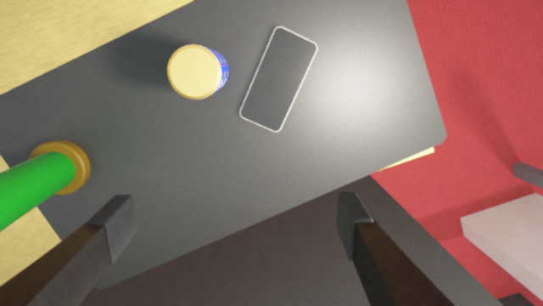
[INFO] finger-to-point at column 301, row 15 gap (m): 0.436
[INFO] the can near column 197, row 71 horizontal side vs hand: left
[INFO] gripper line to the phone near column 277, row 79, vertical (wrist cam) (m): up: 0.023
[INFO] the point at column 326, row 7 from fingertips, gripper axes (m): right: 0.104, up: 0.130 and forward: 0.417
